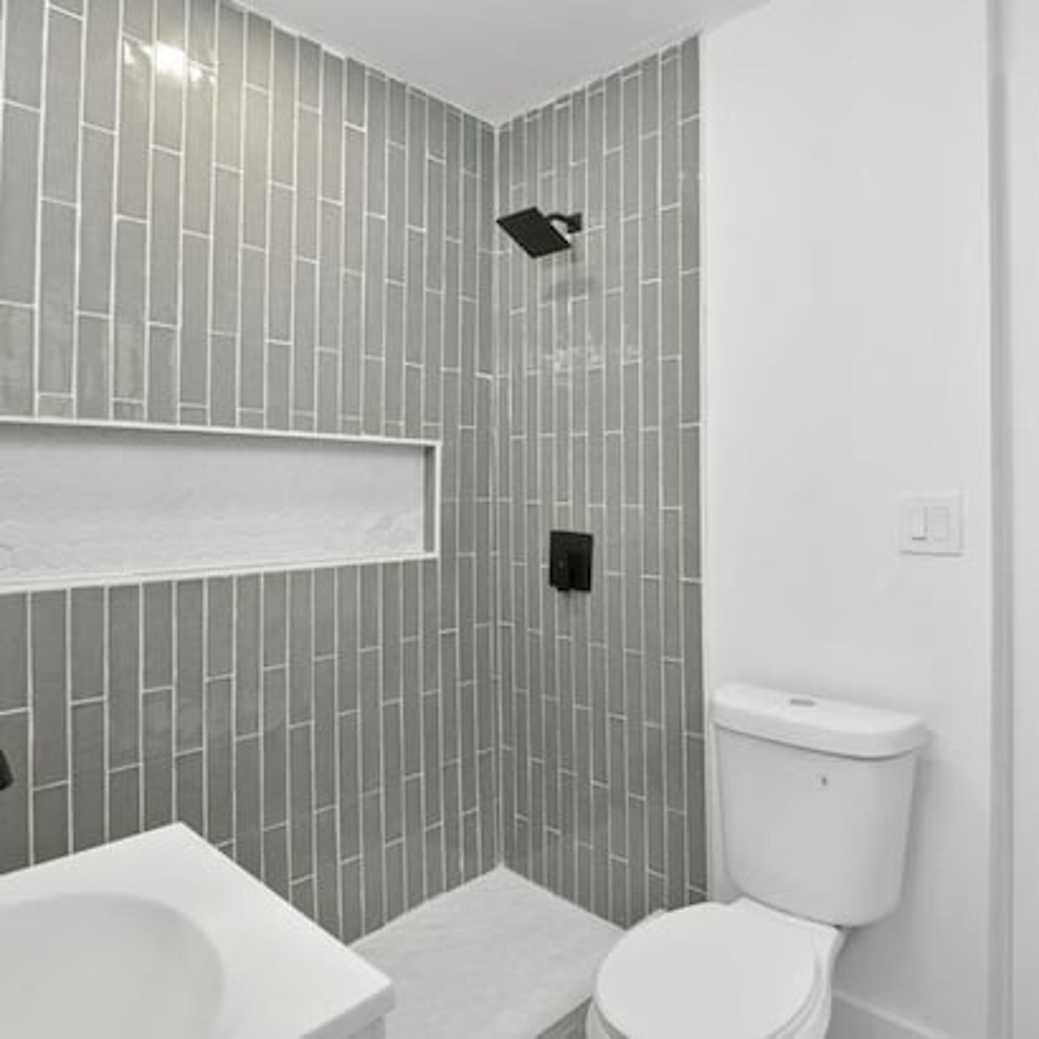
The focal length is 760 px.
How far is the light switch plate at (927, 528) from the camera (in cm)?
151.9
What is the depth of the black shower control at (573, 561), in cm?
209.4
